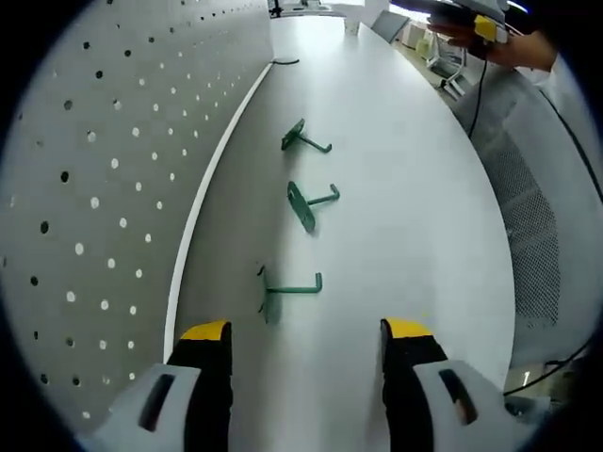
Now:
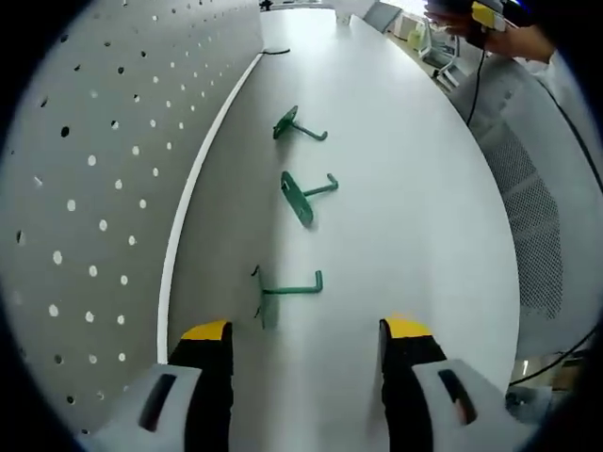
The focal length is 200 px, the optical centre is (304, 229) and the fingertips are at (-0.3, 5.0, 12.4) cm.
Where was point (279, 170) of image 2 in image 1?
[286, 180]
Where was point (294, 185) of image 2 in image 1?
[299, 195]
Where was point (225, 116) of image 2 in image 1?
[235, 127]
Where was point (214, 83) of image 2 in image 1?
[226, 93]
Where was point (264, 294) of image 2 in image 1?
[268, 292]
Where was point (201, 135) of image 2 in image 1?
[213, 143]
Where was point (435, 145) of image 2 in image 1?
[435, 156]
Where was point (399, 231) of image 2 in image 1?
[397, 238]
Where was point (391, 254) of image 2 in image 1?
[388, 259]
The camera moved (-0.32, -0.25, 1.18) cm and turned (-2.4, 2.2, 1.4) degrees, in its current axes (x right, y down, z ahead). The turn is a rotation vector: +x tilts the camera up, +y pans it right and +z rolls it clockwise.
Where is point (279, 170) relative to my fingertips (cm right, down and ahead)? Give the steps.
Same point in image 1: (286, 180)
Lens distortion: small
With the camera's turn undone = (286, 180) rotated by (2.4, -2.2, -1.4) degrees = (277, 171)
Parallax in x = 277 − 279 = -2 px, too small to triangulate
Estimated depth ≈ 16.4 cm
Right of the camera ≈ -2.1 cm
Down from the camera ≈ -5.0 cm
From the fingertips = (right, down, depth) − fingertips = (-2.1, -5.0, 16.4) − (-0.3, 5.0, 12.4) = (-1.8, -10.0, 4.0) cm
Would the fingertips close on that exact spot? no
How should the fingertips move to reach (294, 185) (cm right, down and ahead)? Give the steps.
Same point in image 1: (299, 195)
Lens distortion: small
With the camera's turn undone = (299, 195) rotated by (2.4, -2.2, -1.4) degrees = (290, 186)
Parallax in x = 290 − 294 = -4 px, too small to triangulate
Estimated depth ≈ 13.3 cm
Right of the camera = (x − centre x) × depth ÷ focal length = (294 − 304) × 13.3 ÷ 200 = -0.7 cm
Down from the camera = (y − centre y) × depth ÷ focal length = (185 − 229) × 13.3 ÷ 200 = -2.9 cm
From the fingertips = (right, down, depth) − fingertips = (-0.7, -2.9, 13.3) − (-0.3, 5.0, 12.4) = (-0.4, -7.9, 0.9) cm
Would the fingertips close on that exact spot? no
